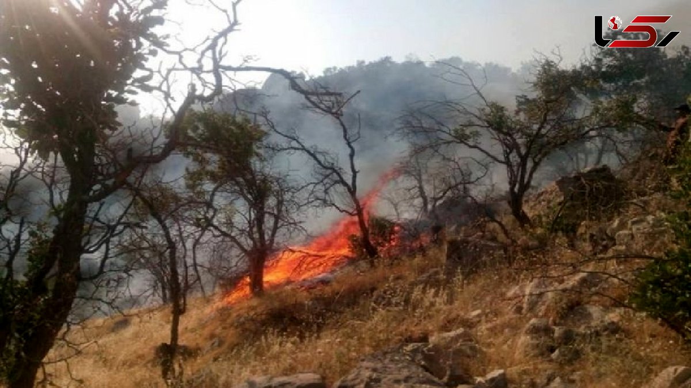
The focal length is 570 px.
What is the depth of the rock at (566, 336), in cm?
590.2
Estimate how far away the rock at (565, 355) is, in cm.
557.8
